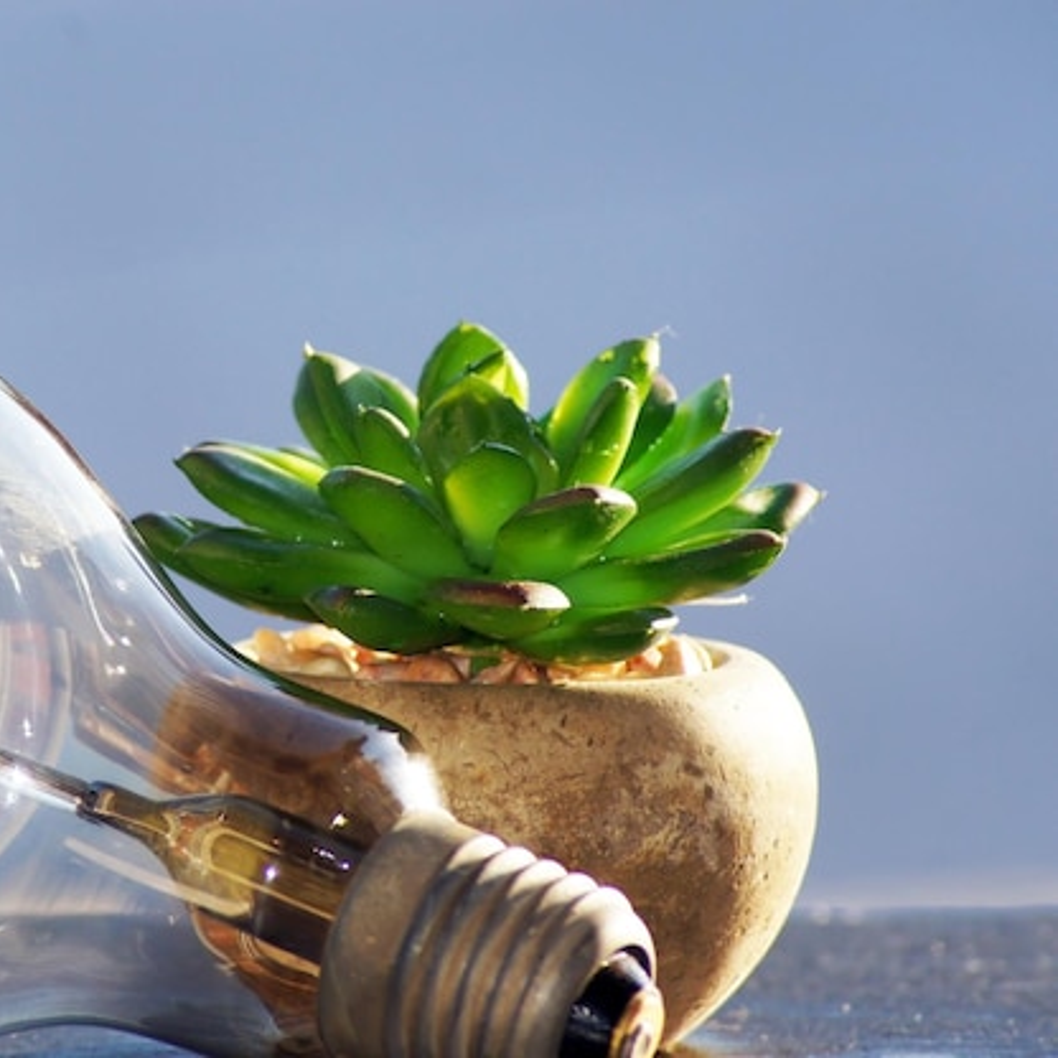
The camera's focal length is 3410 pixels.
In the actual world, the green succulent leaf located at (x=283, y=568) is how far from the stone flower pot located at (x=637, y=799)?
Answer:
about 4.0 centimetres
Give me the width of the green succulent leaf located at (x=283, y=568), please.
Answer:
about 0.7 centimetres
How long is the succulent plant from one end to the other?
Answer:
about 6.2 centimetres
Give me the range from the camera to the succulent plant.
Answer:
about 30.2 centimetres
